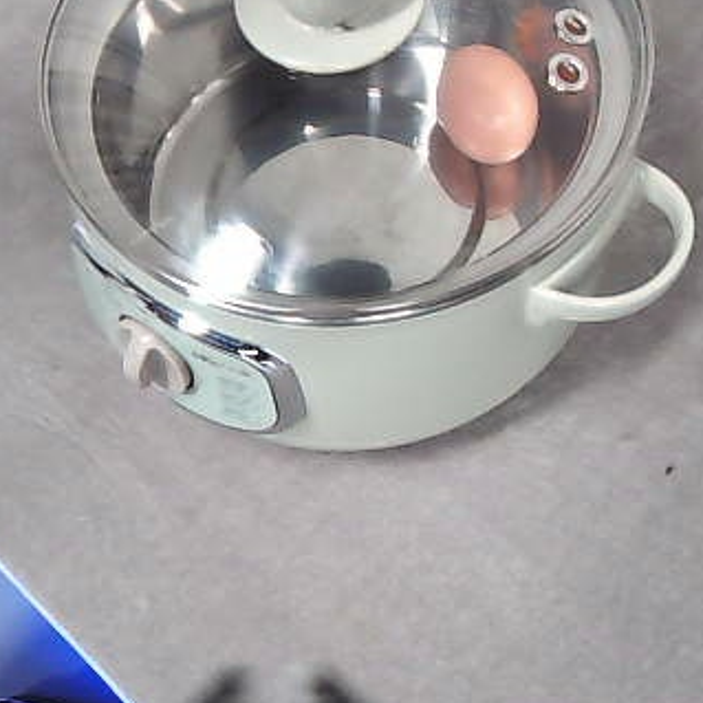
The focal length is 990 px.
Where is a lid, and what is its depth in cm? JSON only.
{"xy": [287, 195], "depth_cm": 50.9}
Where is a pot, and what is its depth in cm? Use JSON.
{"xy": [300, 269], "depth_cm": 49.3}
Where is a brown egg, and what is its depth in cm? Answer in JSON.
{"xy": [459, 172], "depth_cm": 47.8}
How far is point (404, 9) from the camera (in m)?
0.363
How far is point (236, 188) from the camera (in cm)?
50.8
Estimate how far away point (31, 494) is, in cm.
48.9
